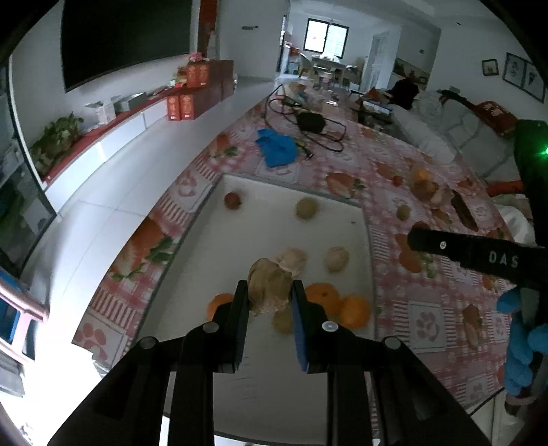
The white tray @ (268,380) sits 16 cm from the camera.
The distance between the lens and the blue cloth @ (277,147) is 40 cm.
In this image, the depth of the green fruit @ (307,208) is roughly 28 cm.
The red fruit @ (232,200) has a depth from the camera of 27 cm.
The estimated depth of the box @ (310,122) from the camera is 48 cm.
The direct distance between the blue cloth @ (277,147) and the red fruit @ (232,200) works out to 19 cm.
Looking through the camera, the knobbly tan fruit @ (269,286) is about 11 cm away.
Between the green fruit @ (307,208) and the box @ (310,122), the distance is 33 cm.
